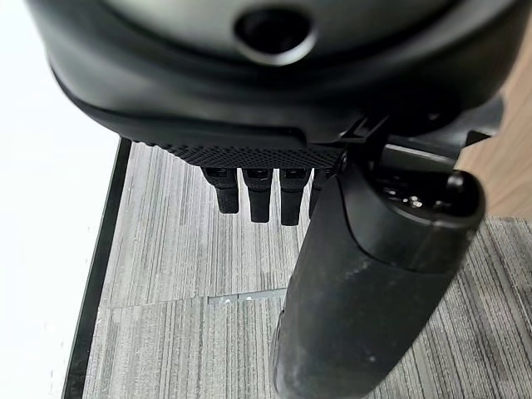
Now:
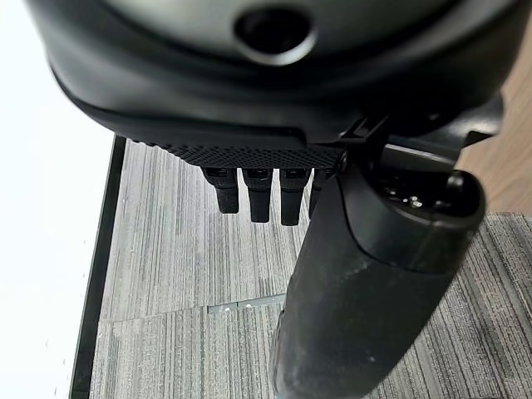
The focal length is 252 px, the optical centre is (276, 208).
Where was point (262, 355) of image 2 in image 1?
[260, 347]
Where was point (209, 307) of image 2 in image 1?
[209, 297]
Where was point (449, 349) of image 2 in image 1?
[445, 350]
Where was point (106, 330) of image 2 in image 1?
[106, 316]
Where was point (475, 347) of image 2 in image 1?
[472, 350]
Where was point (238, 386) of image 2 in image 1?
[235, 376]
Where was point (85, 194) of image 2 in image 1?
[91, 180]
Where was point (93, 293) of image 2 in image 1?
[94, 278]
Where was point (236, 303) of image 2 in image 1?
[237, 295]
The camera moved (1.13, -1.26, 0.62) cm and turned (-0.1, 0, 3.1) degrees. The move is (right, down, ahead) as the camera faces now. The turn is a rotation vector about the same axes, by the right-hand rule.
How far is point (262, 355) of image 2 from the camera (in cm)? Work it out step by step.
Match in image 1: (260, 347)
Lens distortion: small
Corrected for the turn = (260, 347) rotated by (0.1, 0, -3.1) degrees = (268, 347)
Parallax in y = 347 - 355 = -8 px, too small to triangulate
Estimated depth ≈ 54.3 cm
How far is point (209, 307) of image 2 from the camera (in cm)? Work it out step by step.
Match in image 1: (209, 297)
Lens distortion: small
Corrected for the turn = (209, 297) rotated by (0.1, 0, -3.1) degrees = (214, 300)
Parallax in y = 300 - 307 = -7 px, too small to triangulate
Estimated depth ≈ 62.3 cm
